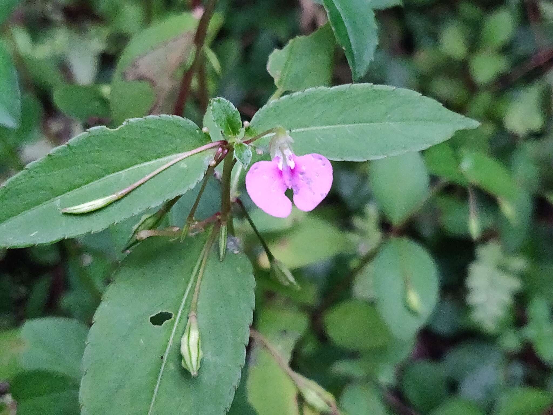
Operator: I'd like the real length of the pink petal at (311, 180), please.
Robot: 13 millimetres
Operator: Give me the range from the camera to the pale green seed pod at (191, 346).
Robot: 134 millimetres
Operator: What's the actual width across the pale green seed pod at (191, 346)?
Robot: 4 millimetres
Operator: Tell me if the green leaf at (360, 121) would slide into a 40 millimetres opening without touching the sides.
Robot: Yes
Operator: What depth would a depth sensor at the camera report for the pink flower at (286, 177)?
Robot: 135 millimetres
